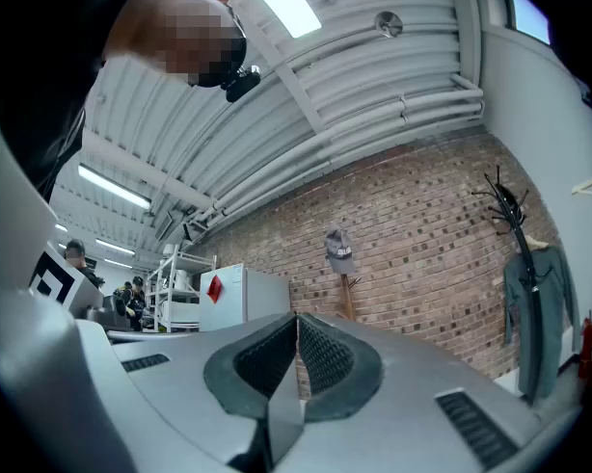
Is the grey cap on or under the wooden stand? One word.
On
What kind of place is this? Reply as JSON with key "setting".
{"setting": "indoor workshop-like room"}
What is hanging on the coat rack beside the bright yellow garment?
The garment hanging by the coat rack is a dull green, not bright yellow.
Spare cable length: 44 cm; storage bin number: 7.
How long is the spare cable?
The spare cable is 44 cm long.
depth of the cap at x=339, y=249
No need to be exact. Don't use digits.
Two feet
